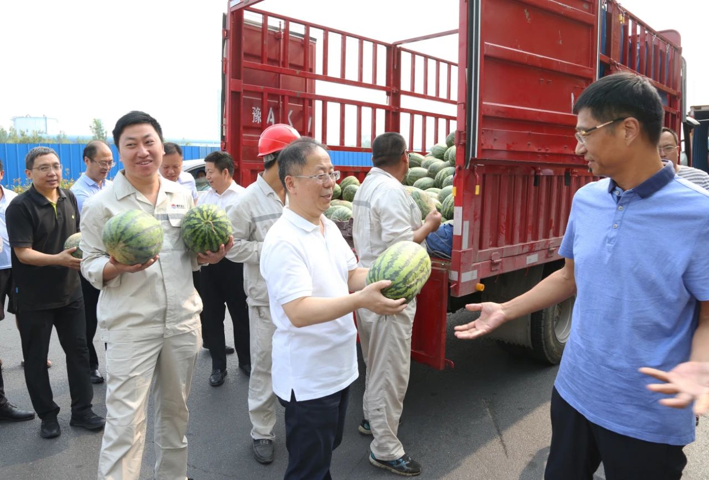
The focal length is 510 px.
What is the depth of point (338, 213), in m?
5.406
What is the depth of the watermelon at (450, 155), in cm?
642.6
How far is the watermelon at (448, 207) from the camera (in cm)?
506.2
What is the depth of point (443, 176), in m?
6.102
